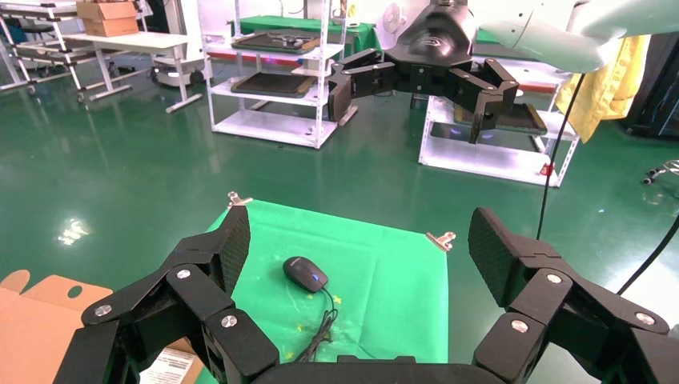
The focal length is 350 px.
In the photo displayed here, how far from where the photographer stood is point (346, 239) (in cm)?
84.6

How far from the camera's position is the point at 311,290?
0.700 meters

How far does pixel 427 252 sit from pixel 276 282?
356 millimetres

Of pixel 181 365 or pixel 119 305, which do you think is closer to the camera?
pixel 119 305

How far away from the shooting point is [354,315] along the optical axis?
0.669 meters

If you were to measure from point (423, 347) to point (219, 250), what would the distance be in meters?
0.589

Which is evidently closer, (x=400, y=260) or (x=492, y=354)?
(x=492, y=354)

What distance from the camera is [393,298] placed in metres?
0.704

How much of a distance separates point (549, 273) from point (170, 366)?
617 millimetres

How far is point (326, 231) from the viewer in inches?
34.18

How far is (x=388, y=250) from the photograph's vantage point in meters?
0.826

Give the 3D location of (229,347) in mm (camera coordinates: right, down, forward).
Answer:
(-25, 34, 79)

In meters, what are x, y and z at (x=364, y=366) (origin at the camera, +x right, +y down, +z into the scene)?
(0.005, 0.036, 0.072)

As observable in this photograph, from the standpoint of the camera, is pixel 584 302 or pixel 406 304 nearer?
pixel 584 302

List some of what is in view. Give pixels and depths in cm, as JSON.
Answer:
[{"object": "mouse", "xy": [306, 274], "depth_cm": 70.8}]

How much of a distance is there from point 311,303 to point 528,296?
62.9cm

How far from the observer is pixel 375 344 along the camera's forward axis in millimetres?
619

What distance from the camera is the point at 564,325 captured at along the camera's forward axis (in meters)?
0.101
